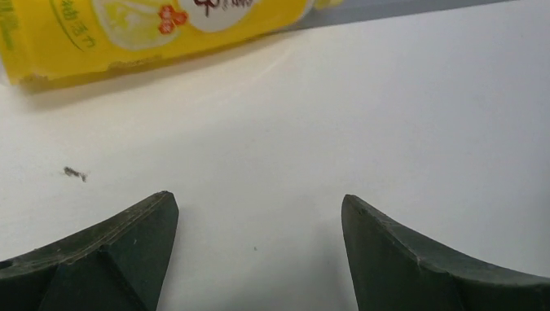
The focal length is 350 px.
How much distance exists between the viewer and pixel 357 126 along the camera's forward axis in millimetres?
215

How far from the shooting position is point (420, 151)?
21.5 cm

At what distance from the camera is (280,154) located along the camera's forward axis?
19.4cm

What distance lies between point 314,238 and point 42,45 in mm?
149

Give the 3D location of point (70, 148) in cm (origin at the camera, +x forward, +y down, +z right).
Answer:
(17.1, -0.3, -10.0)

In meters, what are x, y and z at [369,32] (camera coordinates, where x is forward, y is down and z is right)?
(0.264, -0.091, 0.070)

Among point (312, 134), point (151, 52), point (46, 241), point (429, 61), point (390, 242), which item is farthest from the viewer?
point (429, 61)

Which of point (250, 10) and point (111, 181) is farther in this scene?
point (250, 10)

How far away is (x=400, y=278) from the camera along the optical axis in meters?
0.082

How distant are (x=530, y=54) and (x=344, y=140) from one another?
20.6 centimetres

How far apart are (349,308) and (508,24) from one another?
0.960 feet

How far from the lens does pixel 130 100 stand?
0.192 metres

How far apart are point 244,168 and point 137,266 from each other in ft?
0.285

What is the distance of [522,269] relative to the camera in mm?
187

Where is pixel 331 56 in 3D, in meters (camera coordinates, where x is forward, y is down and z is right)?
(0.242, -0.067, 0.038)

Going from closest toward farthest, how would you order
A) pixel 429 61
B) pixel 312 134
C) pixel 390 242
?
pixel 390 242
pixel 312 134
pixel 429 61

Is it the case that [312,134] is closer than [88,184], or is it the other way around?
[88,184]

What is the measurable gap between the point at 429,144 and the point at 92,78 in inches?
7.92

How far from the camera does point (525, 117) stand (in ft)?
0.823

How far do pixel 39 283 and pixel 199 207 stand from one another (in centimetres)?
10.7

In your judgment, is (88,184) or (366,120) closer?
(88,184)

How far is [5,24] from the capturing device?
0.447 feet

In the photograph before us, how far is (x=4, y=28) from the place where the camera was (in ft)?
0.448
